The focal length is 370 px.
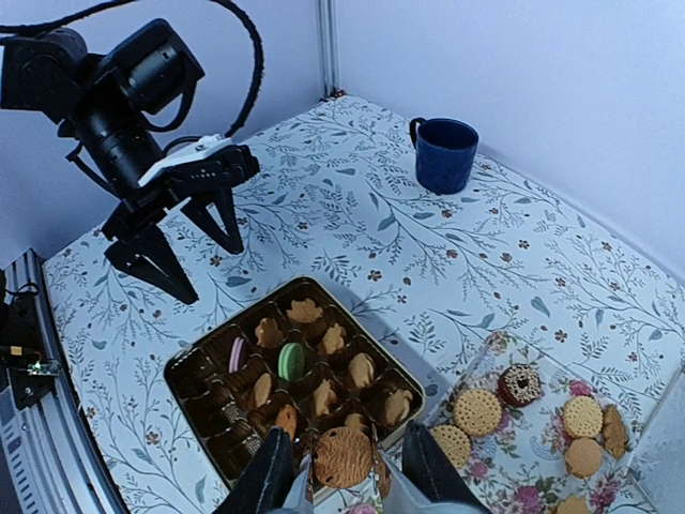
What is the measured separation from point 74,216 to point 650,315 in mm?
939

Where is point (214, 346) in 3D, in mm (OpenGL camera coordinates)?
(-124, -88, -329)

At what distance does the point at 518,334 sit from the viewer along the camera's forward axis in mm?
371

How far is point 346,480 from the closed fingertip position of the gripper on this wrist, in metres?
0.01

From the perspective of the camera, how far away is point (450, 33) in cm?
51.6

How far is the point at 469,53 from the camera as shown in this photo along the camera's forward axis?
1.689 feet

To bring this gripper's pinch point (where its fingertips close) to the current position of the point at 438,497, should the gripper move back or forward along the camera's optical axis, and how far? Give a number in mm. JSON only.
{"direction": "back", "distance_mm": 35}

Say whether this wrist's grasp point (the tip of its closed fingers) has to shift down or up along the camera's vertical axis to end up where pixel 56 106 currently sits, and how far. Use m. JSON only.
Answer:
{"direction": "up", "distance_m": 0.168}

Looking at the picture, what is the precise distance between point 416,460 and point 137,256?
269mm

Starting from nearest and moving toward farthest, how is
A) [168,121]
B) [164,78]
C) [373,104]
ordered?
1. [164,78]
2. [168,121]
3. [373,104]

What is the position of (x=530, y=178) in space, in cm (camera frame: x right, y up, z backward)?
(31.9, 13.0, -55.9)

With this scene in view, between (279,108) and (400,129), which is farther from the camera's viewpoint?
(279,108)

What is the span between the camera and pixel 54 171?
1.561 ft

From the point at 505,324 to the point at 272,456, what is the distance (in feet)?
1.20

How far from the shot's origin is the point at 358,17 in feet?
2.07

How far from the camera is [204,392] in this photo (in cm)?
29.8

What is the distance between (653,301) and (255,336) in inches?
20.45

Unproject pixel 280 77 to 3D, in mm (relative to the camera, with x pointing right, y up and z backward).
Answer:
(-134, 378, -710)

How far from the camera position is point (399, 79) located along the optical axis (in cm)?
65.7

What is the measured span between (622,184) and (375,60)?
517 millimetres

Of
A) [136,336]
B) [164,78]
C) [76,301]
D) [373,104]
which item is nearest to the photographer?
[164,78]

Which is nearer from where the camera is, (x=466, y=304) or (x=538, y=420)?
(x=538, y=420)

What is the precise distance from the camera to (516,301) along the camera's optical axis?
1.309ft

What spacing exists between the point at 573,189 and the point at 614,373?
31.1 cm

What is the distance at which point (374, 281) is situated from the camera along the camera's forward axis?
42.9 cm

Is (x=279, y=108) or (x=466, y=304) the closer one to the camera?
(x=466, y=304)

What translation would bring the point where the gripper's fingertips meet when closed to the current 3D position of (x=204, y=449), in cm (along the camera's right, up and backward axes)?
(-11.5, -10.7, -16.2)
